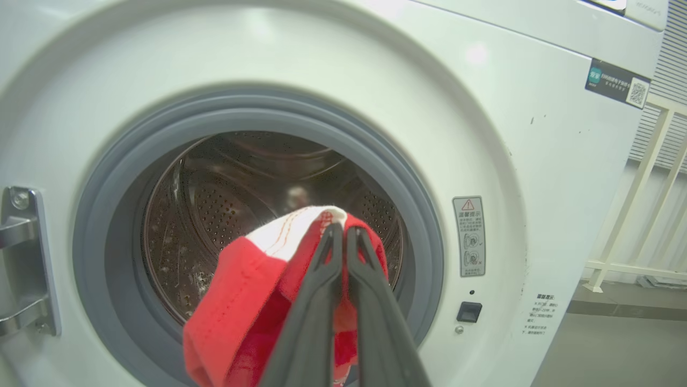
**Question:** How far into the scene is the grey seal at pixel (257, 113), counting from the camera?
**Answer:** Around 171 millimetres.

**Question:** Please report the distance between the lens and the point at (583, 128).
**Answer:** Around 195 millimetres.

**Question:** Determine the distance from the point at (503, 329) to the grey seal at pixel (257, 113).
**Answer:** Around 280 millimetres.

**Question:** distance camera the point at (150, 108)
**Answer:** Around 170 millimetres.

**Question:** Given the point at (352, 20) and the point at (509, 309), return the one farther from the camera.
**Answer:** The point at (509, 309).

**Question:** How far is the point at (276, 20) from where the picture was taken?
**Answer:** Around 165 millimetres.

**Question:** Taking depth into account, what's the distance between the point at (352, 20) and the point at (276, 20)?
**Answer:** Around 49 millimetres.

**Question:** Which one is farther, camera-wise: the point at (182, 59) or the point at (503, 329)?
**Answer:** The point at (503, 329).

